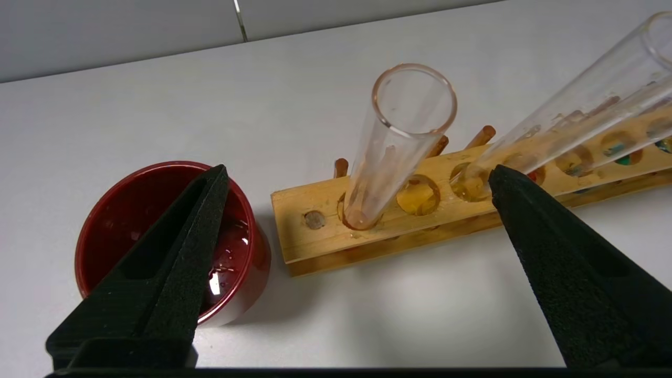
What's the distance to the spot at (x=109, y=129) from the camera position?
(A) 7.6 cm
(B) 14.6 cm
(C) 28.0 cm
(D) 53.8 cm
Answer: C
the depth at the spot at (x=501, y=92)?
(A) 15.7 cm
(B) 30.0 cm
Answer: B
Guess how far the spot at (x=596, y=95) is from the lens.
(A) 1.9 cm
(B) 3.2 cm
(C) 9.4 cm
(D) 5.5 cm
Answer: C
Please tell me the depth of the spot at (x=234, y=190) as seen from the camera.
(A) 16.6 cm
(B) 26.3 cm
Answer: A
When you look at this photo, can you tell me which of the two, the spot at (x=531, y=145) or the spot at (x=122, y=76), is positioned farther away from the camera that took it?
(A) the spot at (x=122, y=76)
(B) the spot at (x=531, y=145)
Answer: A
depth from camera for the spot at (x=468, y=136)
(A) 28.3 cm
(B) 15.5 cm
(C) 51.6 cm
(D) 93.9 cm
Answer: A
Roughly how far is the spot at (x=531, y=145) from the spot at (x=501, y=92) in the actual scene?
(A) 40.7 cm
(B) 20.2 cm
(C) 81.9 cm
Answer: B
